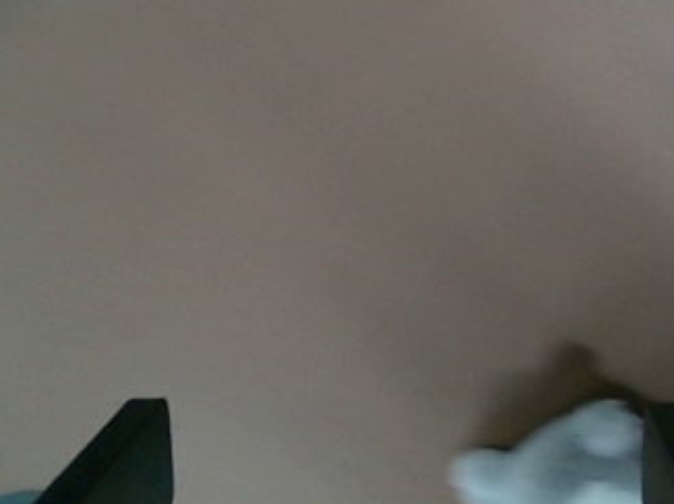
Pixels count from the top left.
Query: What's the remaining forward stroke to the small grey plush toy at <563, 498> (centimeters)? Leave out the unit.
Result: 17.4
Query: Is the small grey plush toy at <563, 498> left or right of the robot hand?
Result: right
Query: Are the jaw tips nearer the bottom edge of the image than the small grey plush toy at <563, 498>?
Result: no
